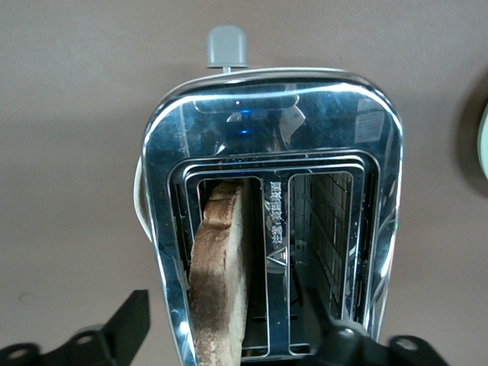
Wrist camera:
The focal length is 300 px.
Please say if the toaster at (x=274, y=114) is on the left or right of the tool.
Right.

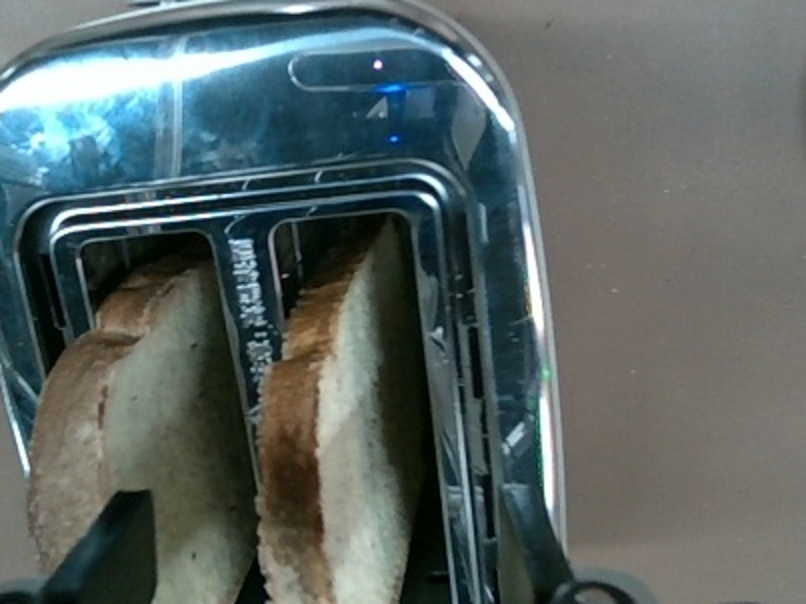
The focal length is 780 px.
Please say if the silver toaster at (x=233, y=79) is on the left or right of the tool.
Left.

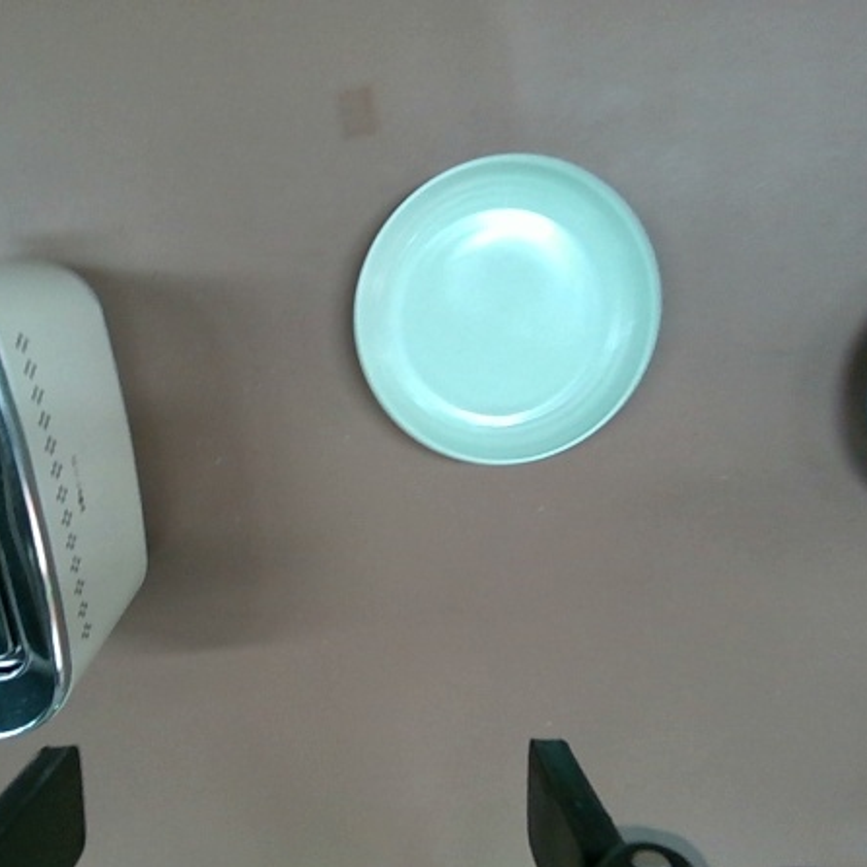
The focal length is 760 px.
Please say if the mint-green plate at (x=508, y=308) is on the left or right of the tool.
Right.

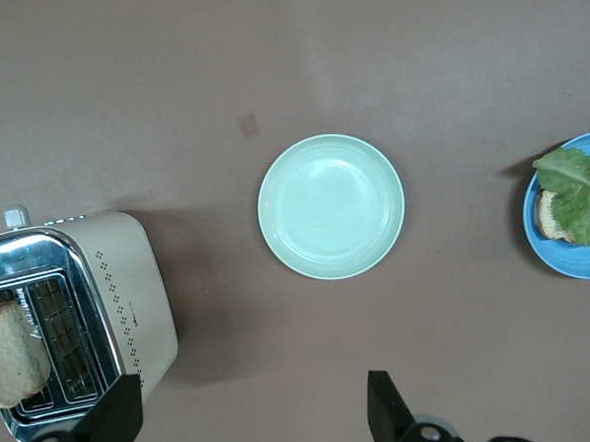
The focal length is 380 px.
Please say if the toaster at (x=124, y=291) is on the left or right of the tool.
Left.

